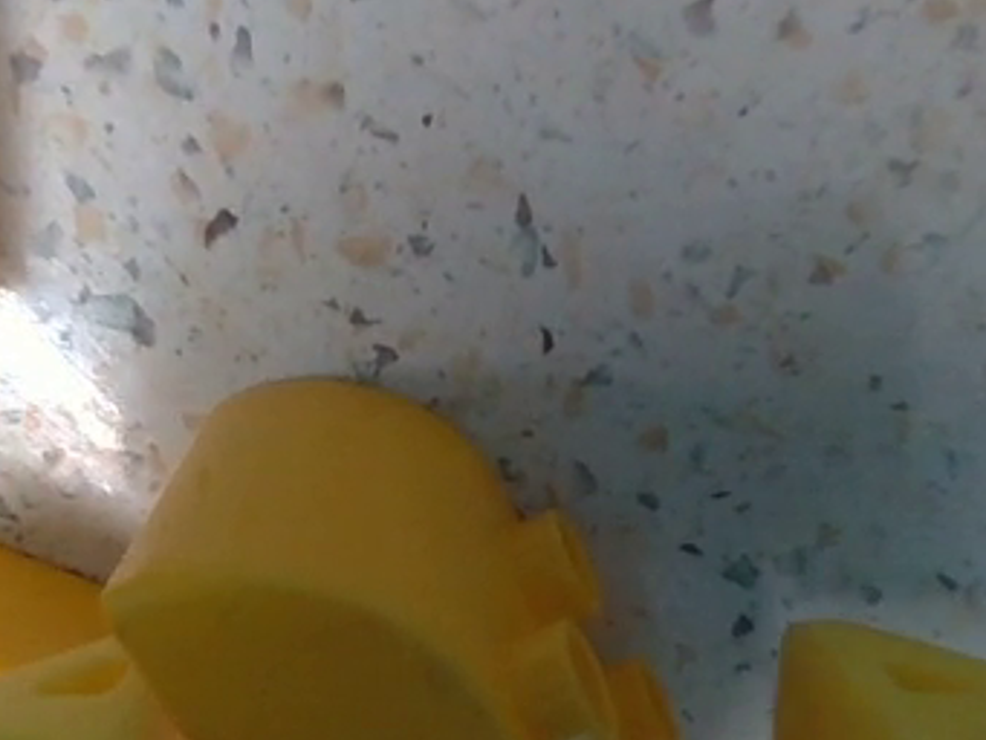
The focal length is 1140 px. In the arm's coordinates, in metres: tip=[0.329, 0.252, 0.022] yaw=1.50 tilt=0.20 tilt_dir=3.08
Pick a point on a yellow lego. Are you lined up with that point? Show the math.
Yellow lego: at (339, 605)
Going straight down, the gripper lands at: (498, 674)
Error right in the image ≈ -0.009 m
Error up in the image ≈ 0.019 m
Image right, in the arm's axes = (cos(yaw), sin(yaw)) = (cos(1.50), sin(1.50)) = (0.071, 0.997)
Image up, in the arm's axes = (-sin(yaw), cos(yaw)) = (-0.997, 0.071)
Move = error right * image right + error up * image up = -0.009 * (0.071, 0.997) + 0.019 * (-0.997, 0.071) = (-0.020, -0.008) m
New position = tip + move = (0.329, 0.252) + (-0.020, -0.008) = (0.309, 0.244) m
Length of the move = sqrt((-0.020)^2 + (-0.008)^2) = 0.022 m
Lined up (within 0.02 m)? 0.022 >= 0.02, so no
